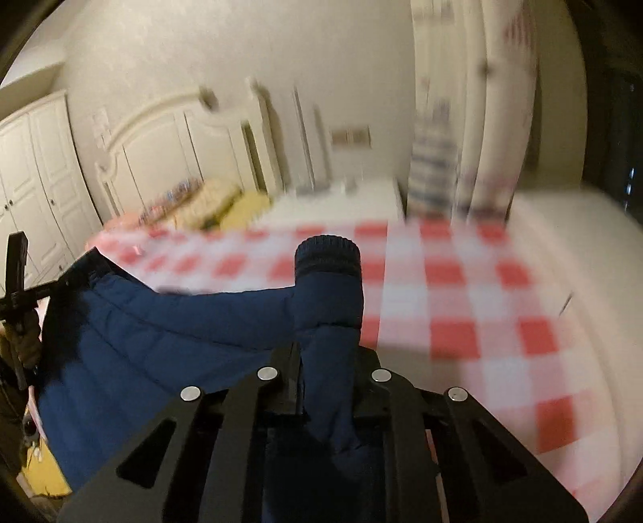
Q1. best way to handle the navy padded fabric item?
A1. Grip firmly, avoid snagging the fabric.

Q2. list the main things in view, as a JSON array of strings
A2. ["navy quilted fabric item", "black gripper jaws", "bed with checked cover", "white headboard", "pillows", "white wardrobe", "curtain", "wall outlet plate"]

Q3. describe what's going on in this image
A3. A gripper is at a navy quilted fabric item in a bedroom, with another gripper at the left edge and a bed with a checked cover behind.

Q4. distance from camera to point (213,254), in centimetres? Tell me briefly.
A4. About 45.6 centimeters from the camera.

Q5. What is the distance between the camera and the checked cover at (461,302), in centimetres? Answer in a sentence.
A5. It's 26.2 centimeters away.

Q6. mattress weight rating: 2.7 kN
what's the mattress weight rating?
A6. The mattress weight rating is 2.7 kN.

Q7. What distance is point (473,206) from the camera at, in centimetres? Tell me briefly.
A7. 38.6 centimeters, roughly.

